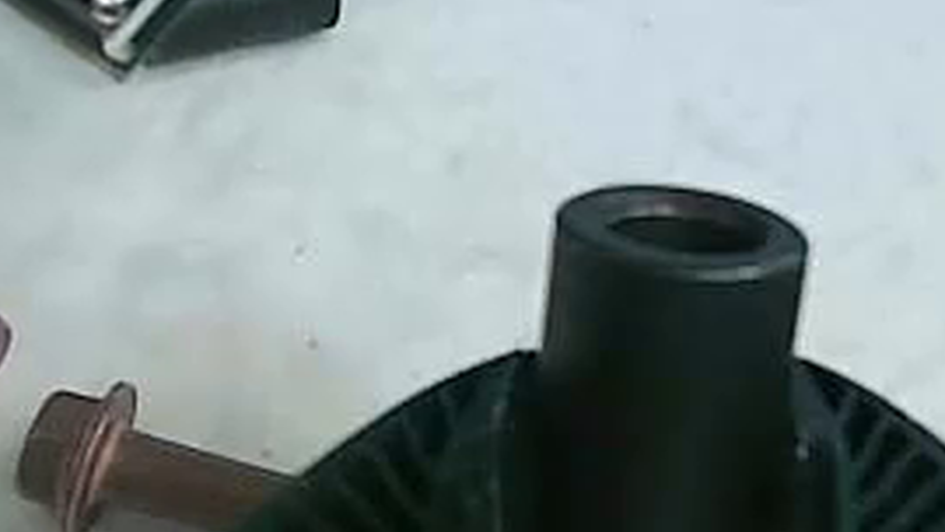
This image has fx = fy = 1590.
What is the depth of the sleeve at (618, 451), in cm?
12.0
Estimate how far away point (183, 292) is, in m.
0.24
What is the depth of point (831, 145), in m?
0.29
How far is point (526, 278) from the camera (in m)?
0.25
